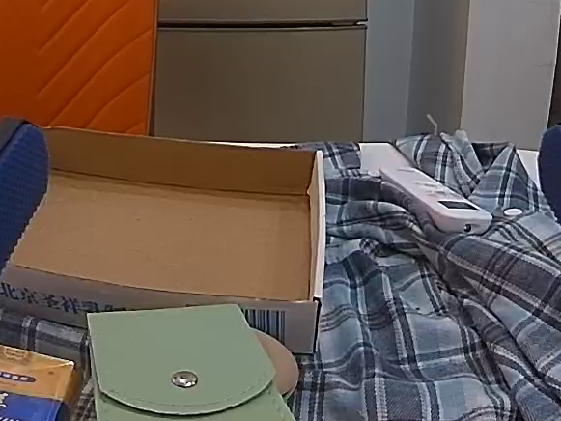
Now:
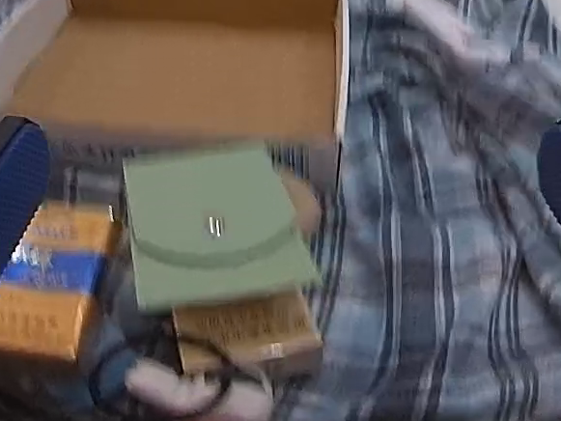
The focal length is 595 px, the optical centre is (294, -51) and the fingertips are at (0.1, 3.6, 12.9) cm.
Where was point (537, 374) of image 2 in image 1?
out of view
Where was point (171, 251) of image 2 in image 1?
[137, 403]
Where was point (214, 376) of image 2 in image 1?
out of view
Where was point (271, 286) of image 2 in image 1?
out of view
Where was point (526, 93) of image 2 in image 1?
[511, 248]
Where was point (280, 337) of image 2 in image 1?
out of view
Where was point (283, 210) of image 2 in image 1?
[259, 365]
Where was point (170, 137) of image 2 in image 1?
[136, 293]
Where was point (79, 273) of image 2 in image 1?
out of view
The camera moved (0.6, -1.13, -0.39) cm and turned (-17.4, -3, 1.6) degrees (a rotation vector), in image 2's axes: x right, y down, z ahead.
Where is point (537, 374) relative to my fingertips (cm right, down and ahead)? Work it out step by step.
Same point in image 1: out of view, so can't triangulate
Depth by eye: about 17.9 cm
Right of the camera: about 9.8 cm
Down from the camera: about 17.1 cm
From the fingertips = (right, down, depth) - fingertips = (9.8, 17.1, 17.9) - (0.1, 3.6, 12.9) = (9.7, 13.5, 5.0) cm
If I closed now, would that point be between the fingertips? no
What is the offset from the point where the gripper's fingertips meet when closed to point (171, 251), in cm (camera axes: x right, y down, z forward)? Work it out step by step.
Same point in image 1: (137, 403)
Lens distortion: too large to triangulate
Depth by eye: about 20.7 cm
Right of the camera: about -4.8 cm
Down from the camera: about 11.8 cm
From the fingertips = (right, down, depth) - fingertips = (-4.8, 11.8, 20.7) - (0.1, 3.6, 12.9) = (-4.9, 8.2, 7.8) cm
If I closed now, would that point be between the fingertips? no
